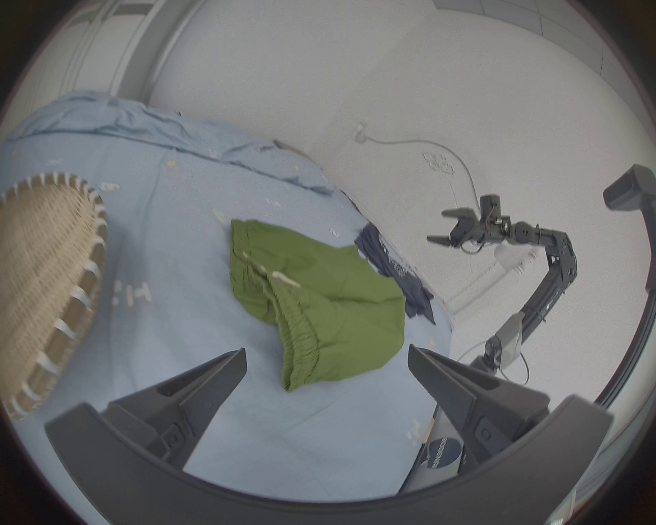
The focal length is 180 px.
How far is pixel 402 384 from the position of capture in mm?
293

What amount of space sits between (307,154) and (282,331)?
6.337 feet

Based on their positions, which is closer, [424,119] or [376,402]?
[376,402]

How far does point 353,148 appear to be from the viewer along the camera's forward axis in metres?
1.22

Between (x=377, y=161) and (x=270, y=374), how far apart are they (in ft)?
4.22

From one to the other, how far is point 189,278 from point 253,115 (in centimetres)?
161.8

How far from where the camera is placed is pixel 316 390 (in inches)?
7.87

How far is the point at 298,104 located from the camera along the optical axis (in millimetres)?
1246

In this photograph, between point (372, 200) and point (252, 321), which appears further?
point (372, 200)

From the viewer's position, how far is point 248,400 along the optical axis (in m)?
0.15

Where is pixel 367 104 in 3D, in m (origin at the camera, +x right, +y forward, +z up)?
(0.324, 1.139, 1.307)

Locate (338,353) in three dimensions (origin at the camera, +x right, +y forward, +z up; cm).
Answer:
(1.2, 18.8, -10.3)

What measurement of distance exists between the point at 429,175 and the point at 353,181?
1.750 ft

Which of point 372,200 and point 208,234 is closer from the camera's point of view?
point 208,234

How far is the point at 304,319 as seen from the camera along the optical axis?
18.2 centimetres

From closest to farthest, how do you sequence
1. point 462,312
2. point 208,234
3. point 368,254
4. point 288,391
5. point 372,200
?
point 288,391 → point 208,234 → point 368,254 → point 462,312 → point 372,200

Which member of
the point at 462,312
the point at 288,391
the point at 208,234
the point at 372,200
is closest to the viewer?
the point at 288,391

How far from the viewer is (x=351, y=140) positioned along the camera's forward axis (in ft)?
4.03

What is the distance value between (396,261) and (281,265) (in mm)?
687

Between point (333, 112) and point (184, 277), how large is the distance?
1997 millimetres

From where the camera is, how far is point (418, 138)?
0.89 metres

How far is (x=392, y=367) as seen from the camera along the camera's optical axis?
0.31 meters

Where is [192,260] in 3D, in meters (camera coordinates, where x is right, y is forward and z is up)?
(-0.195, 0.217, 0.003)
